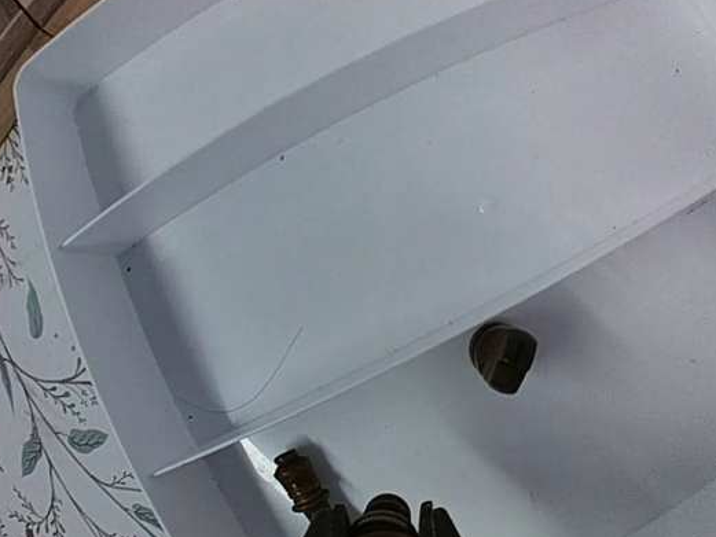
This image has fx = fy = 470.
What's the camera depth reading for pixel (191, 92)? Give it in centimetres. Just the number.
16.7
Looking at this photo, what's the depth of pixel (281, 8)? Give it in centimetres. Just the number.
16.4
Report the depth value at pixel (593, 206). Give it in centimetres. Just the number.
14.0
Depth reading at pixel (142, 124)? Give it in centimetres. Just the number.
16.9
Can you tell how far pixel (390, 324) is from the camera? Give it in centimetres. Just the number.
14.7
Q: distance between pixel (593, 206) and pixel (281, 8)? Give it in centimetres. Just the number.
13.8
